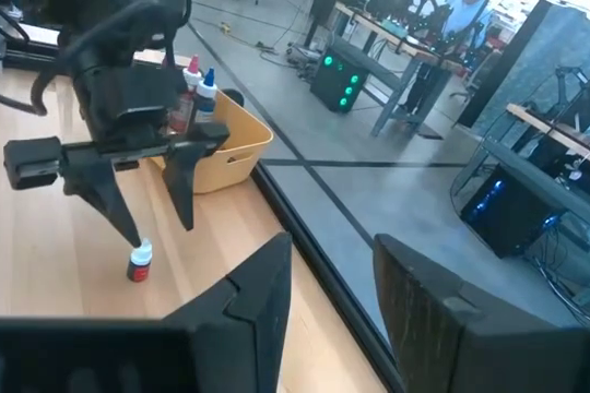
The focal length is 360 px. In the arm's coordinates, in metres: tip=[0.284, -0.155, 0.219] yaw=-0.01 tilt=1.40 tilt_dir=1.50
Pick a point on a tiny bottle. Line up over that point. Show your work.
Tiny bottle: at (141, 255)
Where the gripper would land: below the picture
Error right in the picture ≈ -0.094 m
Error up in the picture ≈ 0.161 m
Picture right, in the arm's axes = (cos(yaw), sin(yaw)) = (cos(-0.01), sin(-0.01)) = (1.000, -0.010)
Picture up, in the arm's axes = (-sin(yaw), cos(yaw)) = (0.010, 1.000)
Move = error right × picture right + error up × picture up = -0.094 × (1.000, -0.010) + 0.161 × (0.010, 1.000) = (-0.092, 0.162) m
New position = tip + move = (0.284, -0.155) + (-0.092, 0.162) = (0.192, 0.007) m
Distance to move = √((-0.092)² + 0.162²) = 0.186 m
Already lined up (within 0.02 m)? 0.186 ≥ 0.02, so no
